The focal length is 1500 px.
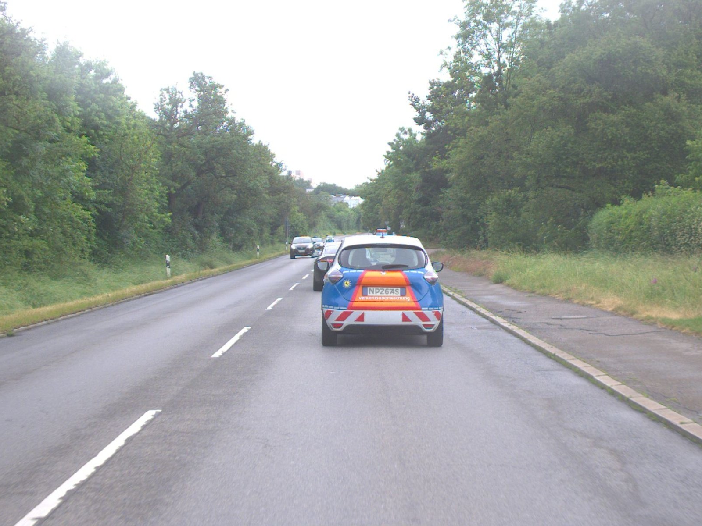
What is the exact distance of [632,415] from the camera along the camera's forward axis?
1291 cm

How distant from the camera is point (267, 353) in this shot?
19207 millimetres

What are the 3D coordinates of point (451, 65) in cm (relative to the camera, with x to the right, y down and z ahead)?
(508, -990, 7582)

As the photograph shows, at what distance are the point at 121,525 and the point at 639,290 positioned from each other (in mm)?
23678

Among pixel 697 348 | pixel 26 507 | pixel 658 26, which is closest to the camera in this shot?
pixel 26 507

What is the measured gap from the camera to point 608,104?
5076 cm

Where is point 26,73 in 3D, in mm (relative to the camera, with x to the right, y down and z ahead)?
(-7737, -4481, 35875)

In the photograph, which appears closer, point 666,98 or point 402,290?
point 402,290

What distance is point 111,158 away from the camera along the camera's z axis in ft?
196

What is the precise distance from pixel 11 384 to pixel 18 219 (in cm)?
2847

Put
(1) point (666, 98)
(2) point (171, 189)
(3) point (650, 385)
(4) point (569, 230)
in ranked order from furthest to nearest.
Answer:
(2) point (171, 189) → (4) point (569, 230) → (1) point (666, 98) → (3) point (650, 385)

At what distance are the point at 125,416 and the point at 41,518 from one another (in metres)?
4.66

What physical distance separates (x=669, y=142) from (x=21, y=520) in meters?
43.5

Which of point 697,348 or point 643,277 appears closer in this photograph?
point 697,348

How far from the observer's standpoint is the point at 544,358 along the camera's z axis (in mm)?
18789

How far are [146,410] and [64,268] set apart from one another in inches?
1362

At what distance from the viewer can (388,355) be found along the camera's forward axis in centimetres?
1928

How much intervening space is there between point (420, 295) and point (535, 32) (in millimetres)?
59466

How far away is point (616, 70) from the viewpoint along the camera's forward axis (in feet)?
168

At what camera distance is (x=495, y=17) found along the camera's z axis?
75358mm

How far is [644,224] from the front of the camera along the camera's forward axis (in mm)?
42798

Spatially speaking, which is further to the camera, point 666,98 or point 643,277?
point 666,98

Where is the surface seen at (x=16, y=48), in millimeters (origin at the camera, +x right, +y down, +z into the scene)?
(-7749, -4945, 34899)
